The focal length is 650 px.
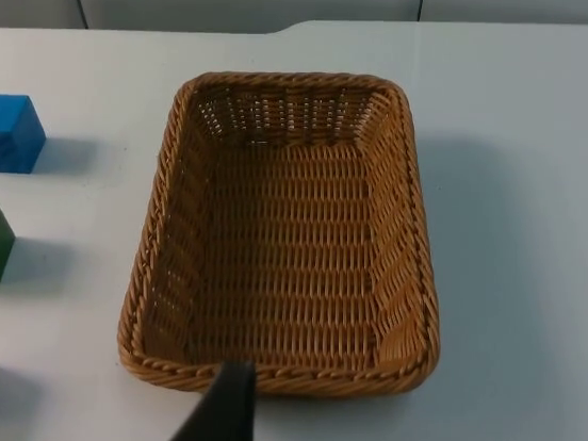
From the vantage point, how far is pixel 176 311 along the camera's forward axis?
468 millimetres

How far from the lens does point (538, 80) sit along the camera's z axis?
68.2 centimetres

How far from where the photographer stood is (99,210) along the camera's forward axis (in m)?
0.561

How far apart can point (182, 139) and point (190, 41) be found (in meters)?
0.245

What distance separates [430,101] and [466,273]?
8.56 inches

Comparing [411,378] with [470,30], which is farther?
[470,30]

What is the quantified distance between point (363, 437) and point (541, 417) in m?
0.119

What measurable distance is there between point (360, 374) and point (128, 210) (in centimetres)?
27.0

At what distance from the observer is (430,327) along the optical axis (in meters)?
0.412

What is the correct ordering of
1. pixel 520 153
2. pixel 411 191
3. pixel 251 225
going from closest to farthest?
pixel 411 191
pixel 251 225
pixel 520 153

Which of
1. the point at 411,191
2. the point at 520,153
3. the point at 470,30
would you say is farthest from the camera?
the point at 470,30

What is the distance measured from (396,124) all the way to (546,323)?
196 mm

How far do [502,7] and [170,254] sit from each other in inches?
21.32

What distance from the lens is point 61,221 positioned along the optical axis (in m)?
0.553

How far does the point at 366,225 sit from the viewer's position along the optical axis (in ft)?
1.775

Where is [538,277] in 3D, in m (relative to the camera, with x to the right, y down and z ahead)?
(0.190, 0.045, 0.512)

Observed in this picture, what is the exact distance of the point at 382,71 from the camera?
2.283ft

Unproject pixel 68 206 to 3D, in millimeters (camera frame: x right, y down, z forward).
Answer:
(-196, -13, 565)

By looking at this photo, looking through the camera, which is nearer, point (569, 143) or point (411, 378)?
point (411, 378)

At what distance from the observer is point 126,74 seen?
69.4 cm

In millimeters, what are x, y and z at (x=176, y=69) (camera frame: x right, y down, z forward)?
(-126, -161, 698)

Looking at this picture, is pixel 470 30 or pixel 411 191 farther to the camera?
pixel 470 30

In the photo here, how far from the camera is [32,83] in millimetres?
682
